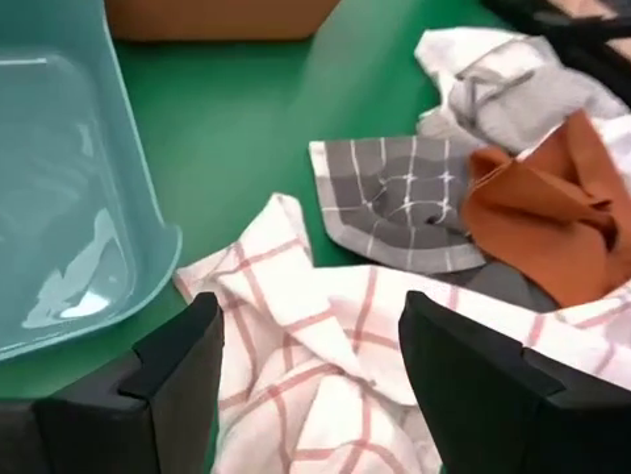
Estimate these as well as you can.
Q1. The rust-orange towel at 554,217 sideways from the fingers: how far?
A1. Approximately 22.2 centimeters right.

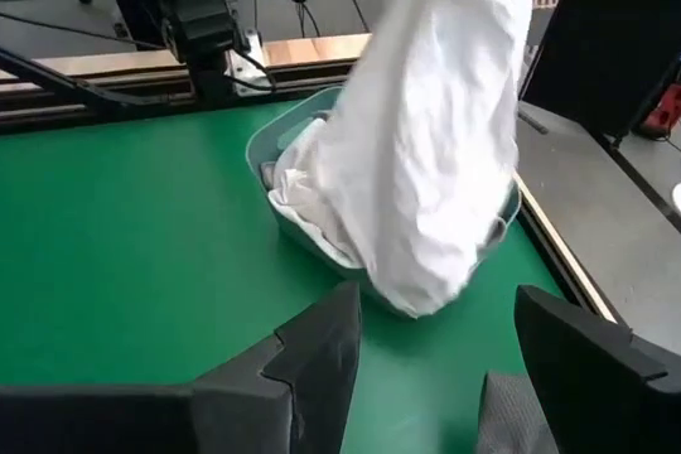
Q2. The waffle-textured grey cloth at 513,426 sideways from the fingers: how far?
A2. Approximately 7.0 centimeters right.

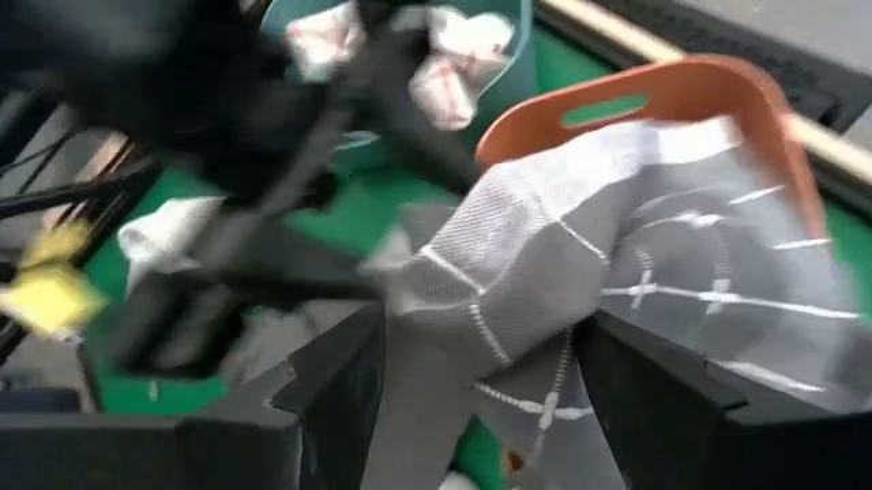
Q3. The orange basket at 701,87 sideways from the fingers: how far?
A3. Approximately 16.8 centimeters right.

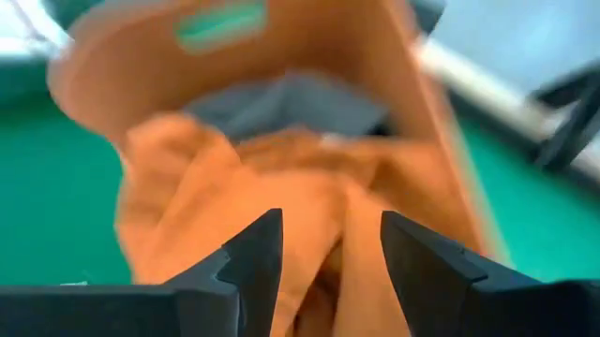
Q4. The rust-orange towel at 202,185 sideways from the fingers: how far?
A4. Approximately 6.5 centimeters left.

